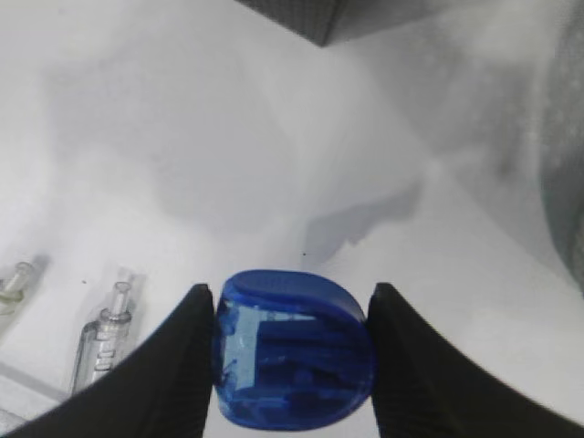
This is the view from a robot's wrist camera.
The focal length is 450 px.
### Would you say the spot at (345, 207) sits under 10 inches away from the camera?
yes

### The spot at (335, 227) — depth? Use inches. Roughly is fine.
6 inches

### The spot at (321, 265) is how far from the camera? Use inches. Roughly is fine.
6 inches

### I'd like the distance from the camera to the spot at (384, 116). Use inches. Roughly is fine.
6 inches

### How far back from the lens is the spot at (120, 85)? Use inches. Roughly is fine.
6 inches

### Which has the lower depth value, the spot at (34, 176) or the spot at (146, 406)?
the spot at (146, 406)

